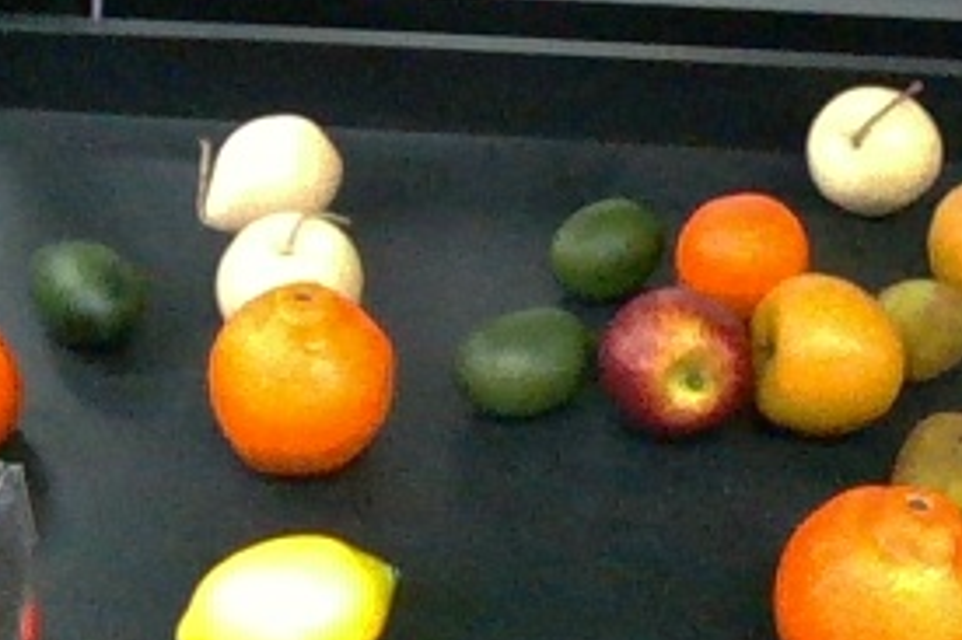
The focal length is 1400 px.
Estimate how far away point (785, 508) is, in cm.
71.0
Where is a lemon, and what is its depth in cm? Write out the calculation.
Pixel: (288, 610)
Opposite edges: (178, 635), (397, 588)
Size in pixels = sqrt((397 - 178)**2 + (635 - 588)**2) = 224 px
Physical size ~ 9.7 cm
Depth = focal length * physical size / size in pixels = 1400 * 9.7 / 224 = 60.6 cm
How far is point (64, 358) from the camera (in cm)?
82.0
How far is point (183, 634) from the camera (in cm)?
61.0
